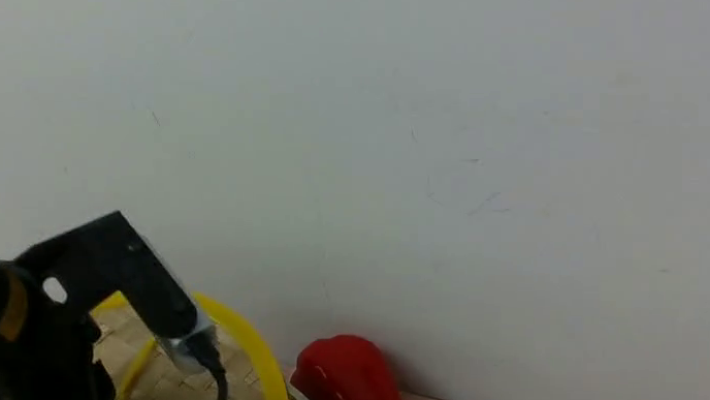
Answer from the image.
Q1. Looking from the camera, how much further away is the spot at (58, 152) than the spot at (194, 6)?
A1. 12.7 cm.

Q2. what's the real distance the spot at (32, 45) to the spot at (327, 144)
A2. 24.1 cm.

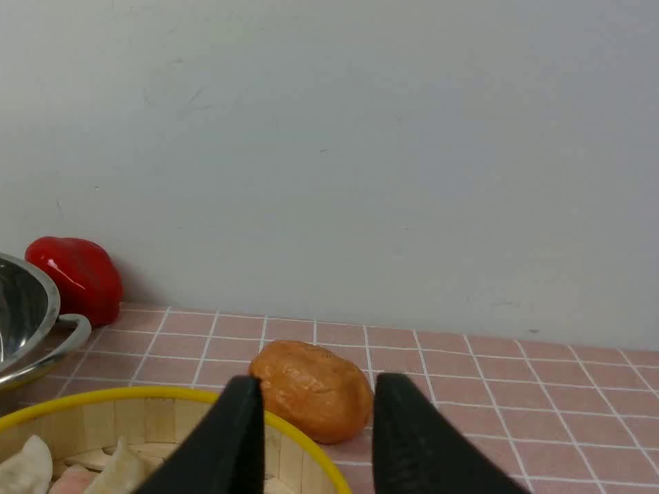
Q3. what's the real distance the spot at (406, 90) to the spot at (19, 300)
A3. 35.9 cm.

